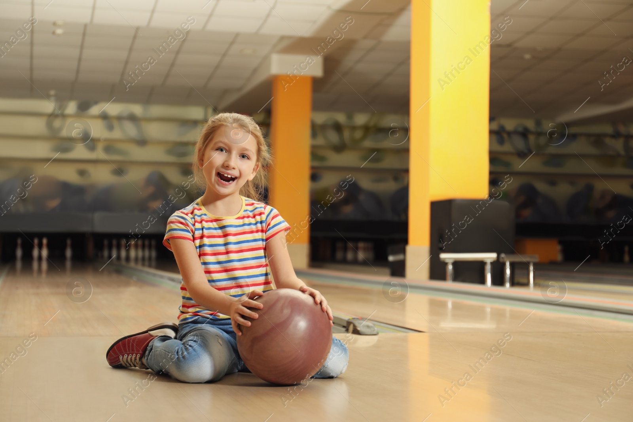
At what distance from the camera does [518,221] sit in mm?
11664

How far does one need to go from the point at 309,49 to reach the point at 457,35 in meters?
2.90

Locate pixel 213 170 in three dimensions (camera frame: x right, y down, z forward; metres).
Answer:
(-0.27, -0.11, 1.70)

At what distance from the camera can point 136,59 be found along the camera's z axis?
8.30 metres

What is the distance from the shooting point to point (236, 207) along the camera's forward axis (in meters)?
1.76

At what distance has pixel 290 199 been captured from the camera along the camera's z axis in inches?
353

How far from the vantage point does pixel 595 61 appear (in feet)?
27.2

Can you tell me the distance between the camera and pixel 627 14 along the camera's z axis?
21.7 feet

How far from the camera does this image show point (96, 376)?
166 cm

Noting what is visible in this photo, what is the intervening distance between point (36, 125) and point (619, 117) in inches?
385

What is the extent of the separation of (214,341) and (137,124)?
388 inches

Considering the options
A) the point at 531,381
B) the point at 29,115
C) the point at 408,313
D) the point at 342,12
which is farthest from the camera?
the point at 29,115

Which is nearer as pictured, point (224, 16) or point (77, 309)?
point (77, 309)

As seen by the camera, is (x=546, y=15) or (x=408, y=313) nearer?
(x=408, y=313)

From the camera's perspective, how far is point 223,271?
1676 millimetres

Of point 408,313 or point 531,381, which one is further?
point 408,313

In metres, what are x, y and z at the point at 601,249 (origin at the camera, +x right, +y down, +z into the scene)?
(5.34, 0.73, 12.20)

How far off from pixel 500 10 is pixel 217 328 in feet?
19.0

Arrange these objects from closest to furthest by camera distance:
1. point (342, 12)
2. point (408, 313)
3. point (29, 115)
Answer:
point (408, 313), point (342, 12), point (29, 115)

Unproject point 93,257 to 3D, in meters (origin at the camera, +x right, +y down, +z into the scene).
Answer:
(-3.93, 0.82, 11.48)

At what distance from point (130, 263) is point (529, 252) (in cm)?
702

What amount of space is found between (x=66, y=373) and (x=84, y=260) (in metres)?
9.76

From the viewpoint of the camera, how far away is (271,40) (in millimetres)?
7641
